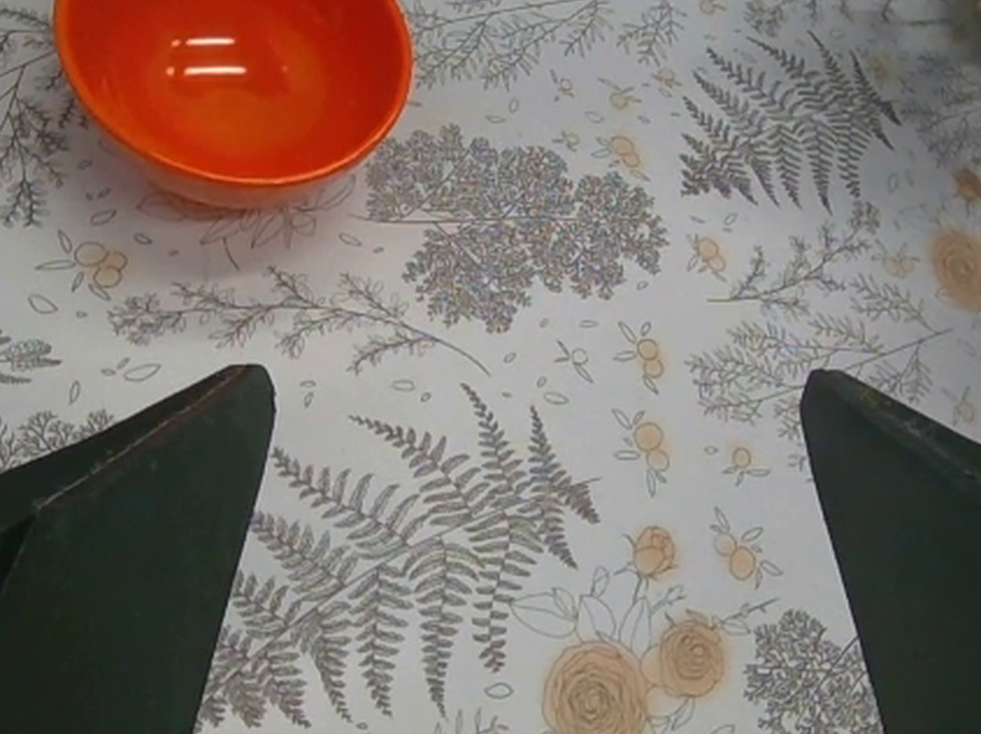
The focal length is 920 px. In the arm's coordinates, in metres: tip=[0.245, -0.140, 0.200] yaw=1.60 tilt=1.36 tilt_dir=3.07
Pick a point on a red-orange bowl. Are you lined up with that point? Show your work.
Red-orange bowl: at (233, 45)
Spot straight below the gripper: (325, 559)
Error right in the picture ≈ -0.058 m
Error up in the picture ≈ 0.174 m
Picture right, in the arm's axes = (cos(yaw), sin(yaw)) = (cos(1.60), sin(1.60)) = (-0.029, 1.000)
Picture up, in the arm's axes = (-sin(yaw), cos(yaw)) = (-1.000, -0.029)
Move = error right × picture right + error up × picture up = -0.058 × (-0.029, 1.000) + 0.174 × (-1.000, -0.029) = (-0.172, -0.063) m
New position = tip + move = (0.245, -0.140) + (-0.172, -0.063) = (0.073, -0.203) m
Distance to move = √((-0.172)² + (-0.063)²) = 0.183 m
Lined up (within 0.02 m)? 0.183 ≥ 0.02, so no
